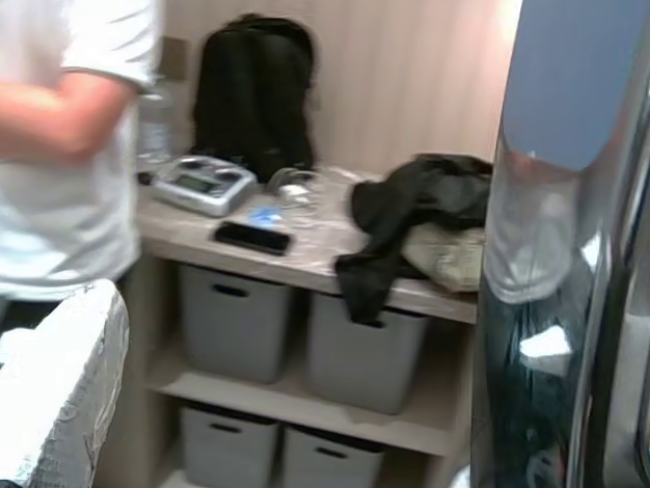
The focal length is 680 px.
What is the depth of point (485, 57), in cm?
140.0
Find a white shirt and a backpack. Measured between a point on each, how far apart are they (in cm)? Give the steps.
White shirt: at (3, 21), depth ≈ 93.2 cm
Backpack: at (252, 85), depth ≈ 129.8 cm
Gap across the image ≈ 30.8 cm
Depth gap = 129.8 − 93.2 = 36.6 cm
Total distance = √(gap across the image² + depth gap²) = √(30.8² + 36.6²) = 47.8 cm
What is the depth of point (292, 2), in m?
1.398
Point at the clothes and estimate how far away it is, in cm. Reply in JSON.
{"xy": [425, 206], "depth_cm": 121.0}
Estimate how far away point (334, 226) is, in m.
1.357
